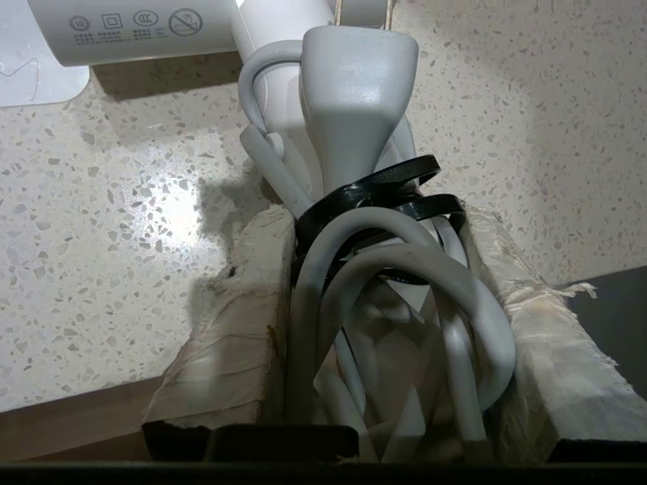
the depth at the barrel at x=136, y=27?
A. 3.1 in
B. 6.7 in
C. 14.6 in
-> B
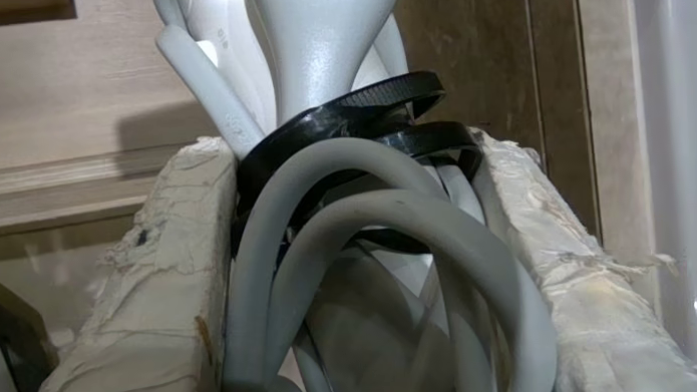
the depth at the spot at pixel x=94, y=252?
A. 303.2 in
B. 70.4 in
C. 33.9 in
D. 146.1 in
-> C
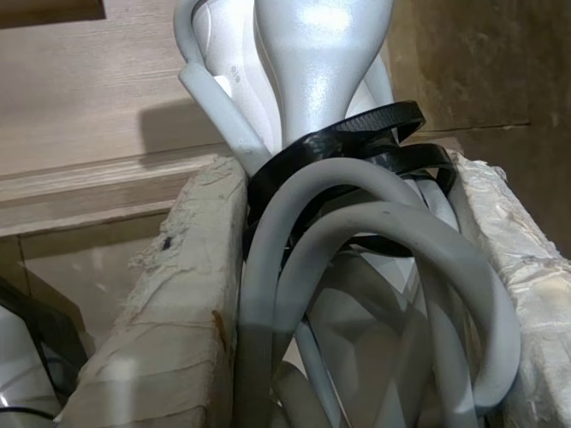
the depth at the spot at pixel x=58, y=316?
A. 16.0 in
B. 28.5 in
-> B
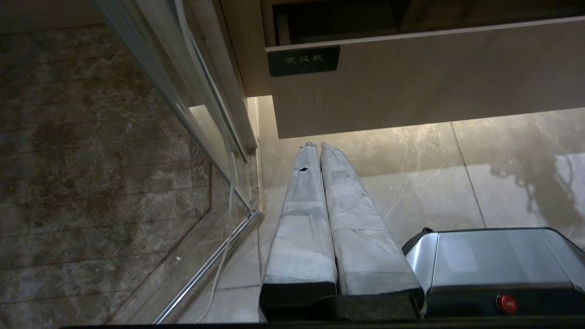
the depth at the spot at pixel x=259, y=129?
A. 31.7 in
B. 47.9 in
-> A
